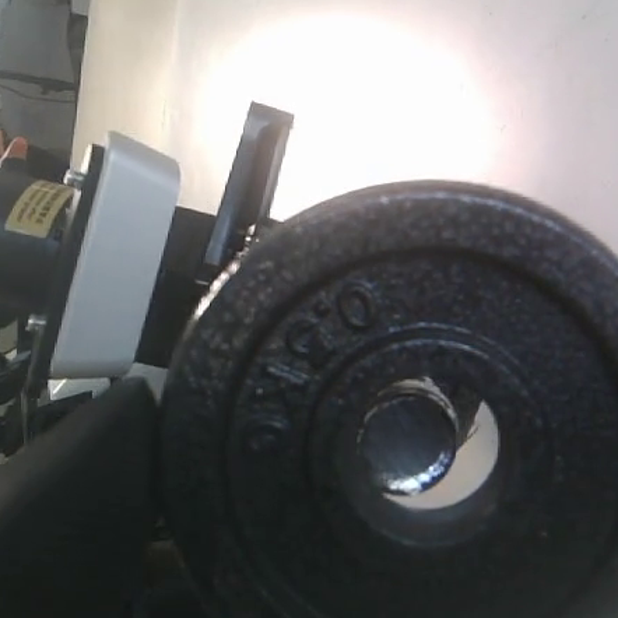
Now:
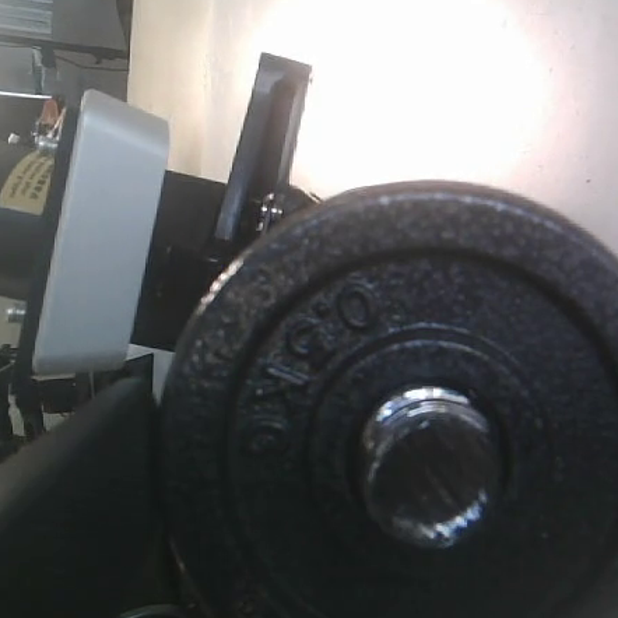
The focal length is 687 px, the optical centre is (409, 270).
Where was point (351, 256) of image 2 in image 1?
moved
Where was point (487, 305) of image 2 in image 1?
moved
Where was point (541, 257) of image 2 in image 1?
moved
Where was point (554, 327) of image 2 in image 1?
moved
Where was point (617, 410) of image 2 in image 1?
moved
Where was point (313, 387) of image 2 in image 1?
moved
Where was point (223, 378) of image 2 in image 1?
moved
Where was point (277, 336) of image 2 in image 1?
moved
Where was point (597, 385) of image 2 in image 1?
moved
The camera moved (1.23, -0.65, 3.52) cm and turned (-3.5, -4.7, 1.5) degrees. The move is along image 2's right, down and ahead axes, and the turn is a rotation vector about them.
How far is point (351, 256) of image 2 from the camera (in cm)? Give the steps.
Match in image 1: it moved, so can't triangulate
Depth by eye ≈ 9.4 cm
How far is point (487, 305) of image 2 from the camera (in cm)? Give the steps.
Match in image 1: it moved, so can't triangulate
Depth by eye ≈ 9.6 cm
